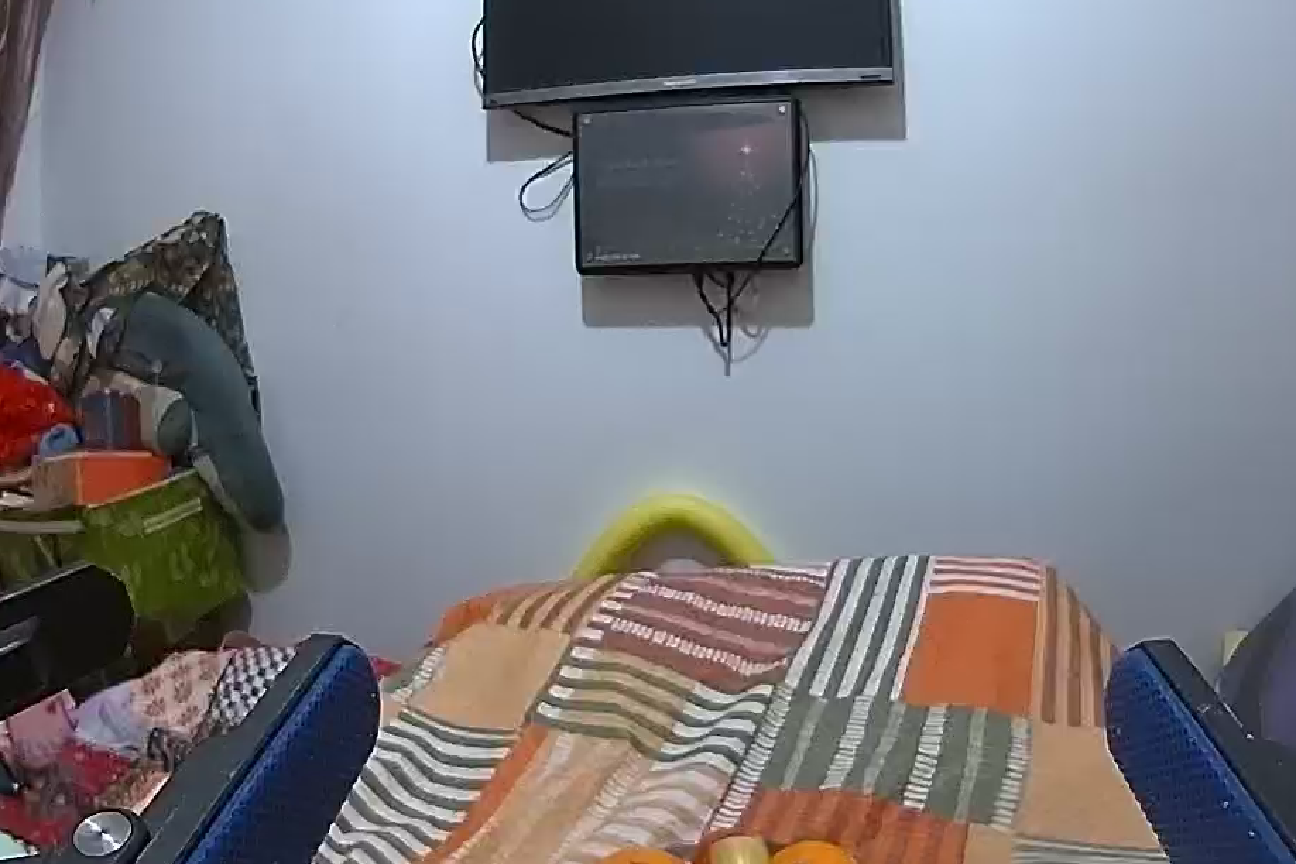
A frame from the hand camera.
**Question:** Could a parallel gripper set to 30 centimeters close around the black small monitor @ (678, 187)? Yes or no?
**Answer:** no

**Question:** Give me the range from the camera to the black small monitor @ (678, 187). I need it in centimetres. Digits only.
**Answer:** 142.5

